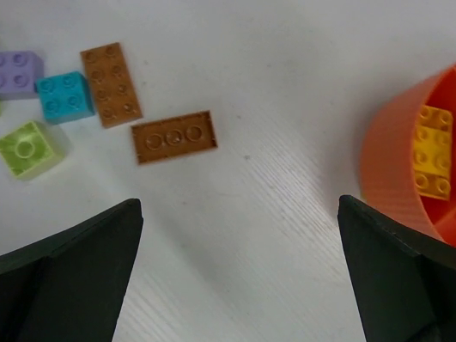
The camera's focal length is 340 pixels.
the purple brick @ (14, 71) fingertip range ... 213 mm
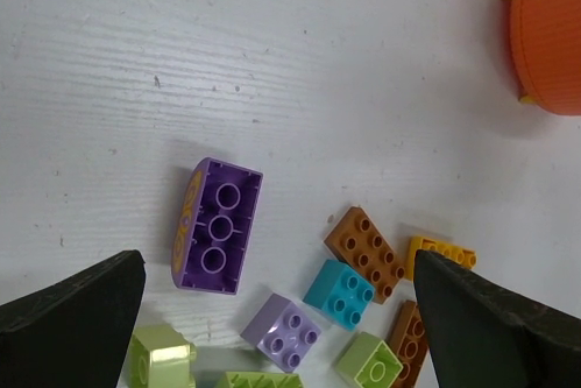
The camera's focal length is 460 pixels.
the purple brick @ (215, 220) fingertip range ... 88 mm
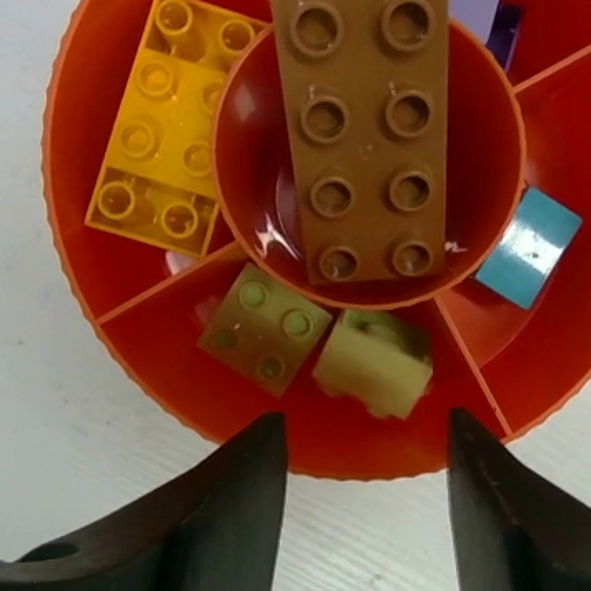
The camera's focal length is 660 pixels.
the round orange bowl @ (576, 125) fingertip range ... 110 mm
